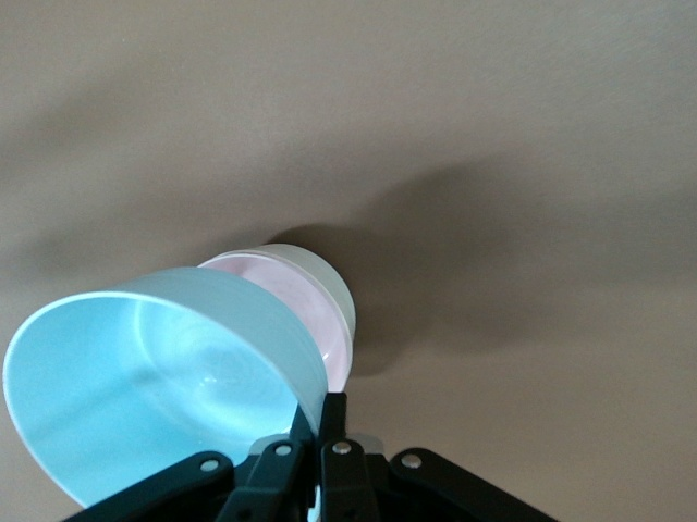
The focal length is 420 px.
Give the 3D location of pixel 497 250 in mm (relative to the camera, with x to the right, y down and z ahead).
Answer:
(88, -7, 255)

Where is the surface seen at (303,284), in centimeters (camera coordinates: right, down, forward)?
(-2.8, 1.3, 24.6)

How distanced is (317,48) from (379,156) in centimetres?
7.2

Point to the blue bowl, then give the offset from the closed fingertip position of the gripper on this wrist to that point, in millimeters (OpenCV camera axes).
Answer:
(153, 369), offset (-78, -12, 23)

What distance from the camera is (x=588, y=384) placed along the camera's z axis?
26.8 cm

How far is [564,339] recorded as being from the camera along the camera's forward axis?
10.34 inches

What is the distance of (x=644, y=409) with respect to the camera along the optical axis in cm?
26.3

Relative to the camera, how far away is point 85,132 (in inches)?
12.25

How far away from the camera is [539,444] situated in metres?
0.294

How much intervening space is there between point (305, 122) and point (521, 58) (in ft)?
0.415

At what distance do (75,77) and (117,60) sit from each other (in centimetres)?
4.0

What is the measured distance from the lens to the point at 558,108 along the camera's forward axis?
21.9 cm

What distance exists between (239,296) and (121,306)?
66 mm

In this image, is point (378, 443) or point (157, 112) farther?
point (157, 112)

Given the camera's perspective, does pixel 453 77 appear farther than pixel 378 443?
Yes

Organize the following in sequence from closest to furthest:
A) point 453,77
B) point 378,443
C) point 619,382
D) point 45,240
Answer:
point 378,443 < point 453,77 < point 619,382 < point 45,240

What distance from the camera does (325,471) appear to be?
0.105m

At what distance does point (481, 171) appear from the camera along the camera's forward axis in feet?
0.795

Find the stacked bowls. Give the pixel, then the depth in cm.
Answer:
(327,295), 23.9 cm
